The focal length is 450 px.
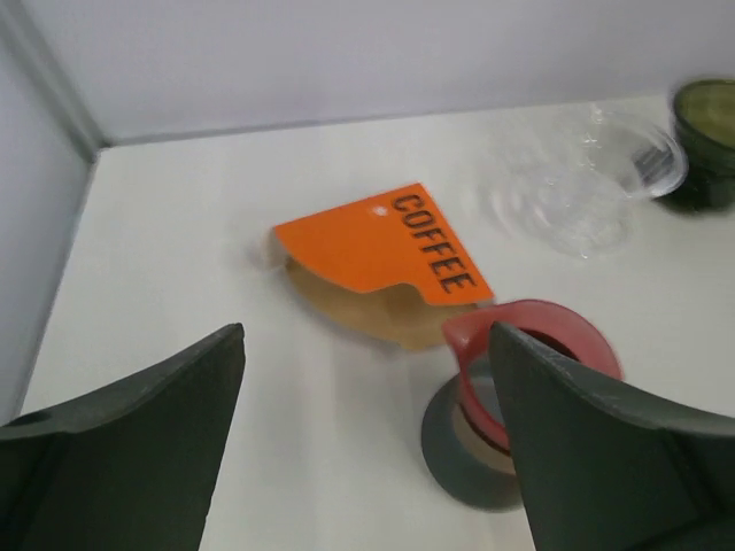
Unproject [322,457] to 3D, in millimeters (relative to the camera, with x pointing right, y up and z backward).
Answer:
(-33, -118, -296)

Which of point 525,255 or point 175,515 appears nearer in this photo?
point 175,515

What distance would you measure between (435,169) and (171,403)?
396 mm

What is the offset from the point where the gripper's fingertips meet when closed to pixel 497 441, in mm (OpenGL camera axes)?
(57, -53, -45)

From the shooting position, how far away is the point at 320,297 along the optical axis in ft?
1.138

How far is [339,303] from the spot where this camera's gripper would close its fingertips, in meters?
0.193

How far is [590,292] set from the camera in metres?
0.368

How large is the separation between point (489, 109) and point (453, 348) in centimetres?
38.6

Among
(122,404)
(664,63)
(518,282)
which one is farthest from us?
(664,63)

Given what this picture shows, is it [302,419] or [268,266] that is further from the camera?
[268,266]

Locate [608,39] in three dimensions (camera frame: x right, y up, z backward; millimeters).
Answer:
(263, 267, -494)

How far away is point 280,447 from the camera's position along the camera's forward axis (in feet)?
0.983

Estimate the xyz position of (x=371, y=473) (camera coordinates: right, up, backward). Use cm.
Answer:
(0.0, -12.6, -29.0)

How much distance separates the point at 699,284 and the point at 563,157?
175 mm

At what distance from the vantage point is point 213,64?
46.8 cm

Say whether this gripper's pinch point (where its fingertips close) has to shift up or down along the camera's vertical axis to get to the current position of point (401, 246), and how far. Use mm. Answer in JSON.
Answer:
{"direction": "up", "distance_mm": 41}

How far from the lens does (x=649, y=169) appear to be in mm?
369

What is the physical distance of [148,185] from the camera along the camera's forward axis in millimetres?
438

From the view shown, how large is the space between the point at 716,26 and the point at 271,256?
549 mm

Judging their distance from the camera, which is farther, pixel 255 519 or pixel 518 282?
pixel 518 282

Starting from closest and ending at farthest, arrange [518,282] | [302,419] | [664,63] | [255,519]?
[255,519] → [302,419] → [518,282] → [664,63]

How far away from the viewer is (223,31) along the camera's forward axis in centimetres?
44.2

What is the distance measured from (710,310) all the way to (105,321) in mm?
484

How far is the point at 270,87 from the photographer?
19.59 inches

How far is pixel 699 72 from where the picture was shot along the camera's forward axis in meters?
0.541

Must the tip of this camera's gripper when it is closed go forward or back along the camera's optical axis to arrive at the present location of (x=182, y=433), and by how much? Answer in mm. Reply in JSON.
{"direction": "back", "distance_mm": 49}

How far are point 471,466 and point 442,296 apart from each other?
0.358 ft
